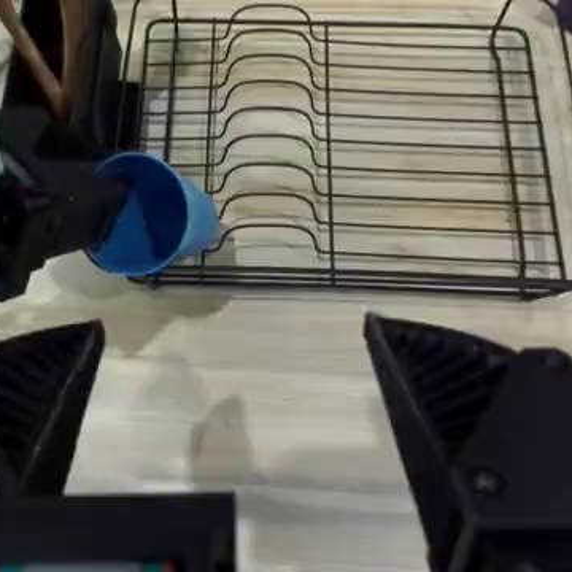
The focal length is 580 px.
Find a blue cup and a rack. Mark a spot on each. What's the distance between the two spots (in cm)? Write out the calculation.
Blue cup: pixel (164, 229), depth ≈ 40.1 cm
Rack: pixel (383, 148), depth ≈ 53.1 cm
Difference across the image ≈ 20.5 cm
Depth difference = 53.1 − 40.1 = 13.0 cm
Straight-line distance = √(difference across the image² + depth difference²) = √(20.5² + 13.0²) = 24.3 cm
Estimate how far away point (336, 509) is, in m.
0.44
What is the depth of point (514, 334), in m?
0.47
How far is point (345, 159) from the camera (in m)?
0.53
